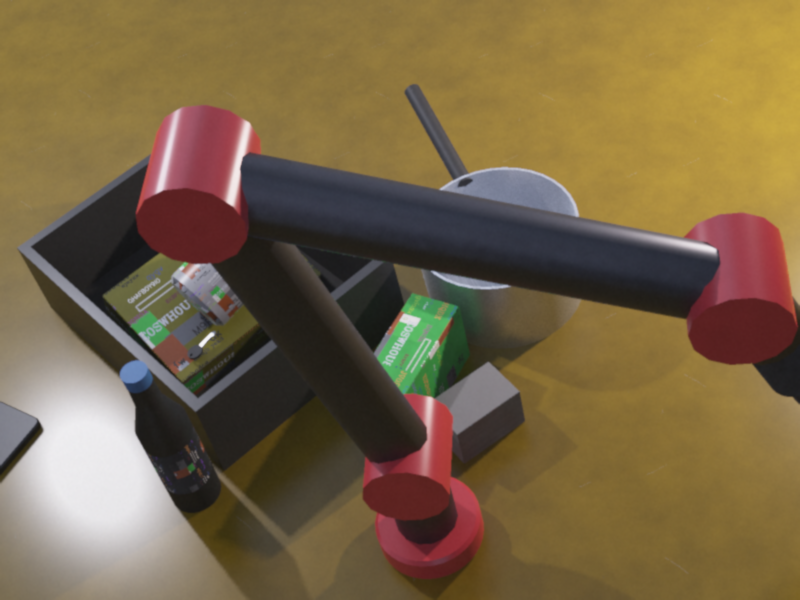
Input: Is the spot at pixel 791,348 set back farther from the camera than the bottle located at 171,442?
Output: No.
Input: what depth is the spot at pixel 449,313 at
(in centimeters)
Output: 160
Input: Please tell me the depth of the spot at pixel 198,160 as seen from the camera. (in centimeters)
Output: 108
Input: In terms of depth, which comes first from the camera: the spot at pixel 530,411 or the spot at pixel 143,249?
Output: spot at pixel 530,411
